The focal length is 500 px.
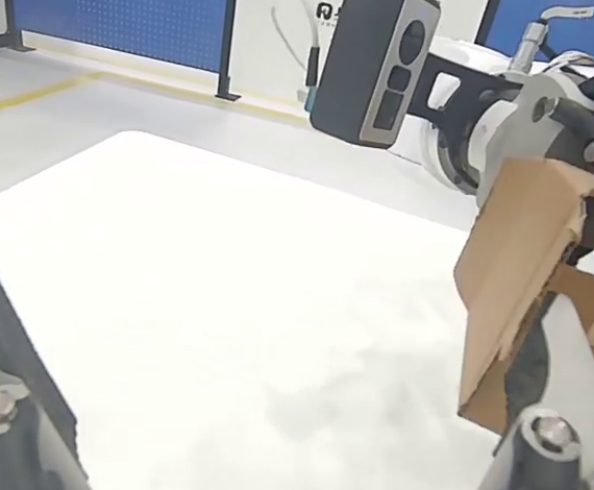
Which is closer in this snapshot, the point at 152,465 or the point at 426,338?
the point at 152,465

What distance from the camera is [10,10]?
3.323 metres

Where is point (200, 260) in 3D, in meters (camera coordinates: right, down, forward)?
(-0.101, 0.016, 0.520)

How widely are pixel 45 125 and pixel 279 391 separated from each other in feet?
7.784

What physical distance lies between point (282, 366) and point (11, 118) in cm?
245.6

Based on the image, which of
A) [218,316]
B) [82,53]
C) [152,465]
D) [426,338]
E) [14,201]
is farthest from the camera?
[82,53]

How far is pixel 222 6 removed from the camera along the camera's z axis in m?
3.016

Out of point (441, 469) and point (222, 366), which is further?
point (222, 366)

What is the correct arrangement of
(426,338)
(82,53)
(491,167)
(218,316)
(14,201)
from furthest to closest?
(82,53) > (14,201) > (426,338) > (218,316) > (491,167)

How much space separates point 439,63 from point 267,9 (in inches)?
118.31

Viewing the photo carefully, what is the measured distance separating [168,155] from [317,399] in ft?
1.544

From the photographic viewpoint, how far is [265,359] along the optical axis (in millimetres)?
414

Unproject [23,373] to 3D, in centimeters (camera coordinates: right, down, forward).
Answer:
(-5.0, 2.3, 8.7)

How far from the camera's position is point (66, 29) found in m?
3.318

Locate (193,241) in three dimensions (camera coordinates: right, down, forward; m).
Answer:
(-0.114, -0.004, 0.548)

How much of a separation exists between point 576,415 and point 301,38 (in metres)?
3.181

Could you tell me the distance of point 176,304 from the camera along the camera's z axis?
449 millimetres

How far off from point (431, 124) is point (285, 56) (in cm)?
299.9

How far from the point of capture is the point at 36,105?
2525mm

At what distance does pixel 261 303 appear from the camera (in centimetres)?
47.7

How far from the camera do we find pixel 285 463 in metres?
0.331

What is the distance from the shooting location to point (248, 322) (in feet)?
1.472

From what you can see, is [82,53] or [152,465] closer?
[152,465]
